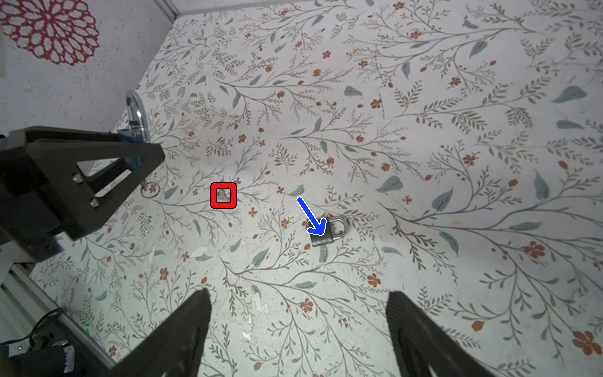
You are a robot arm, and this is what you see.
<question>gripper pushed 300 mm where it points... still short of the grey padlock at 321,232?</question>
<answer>No.</answer>
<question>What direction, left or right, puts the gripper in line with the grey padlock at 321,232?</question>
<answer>The grey padlock at 321,232 is positioned to the gripper's right.</answer>
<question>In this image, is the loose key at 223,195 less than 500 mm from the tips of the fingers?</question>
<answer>Yes.</answer>
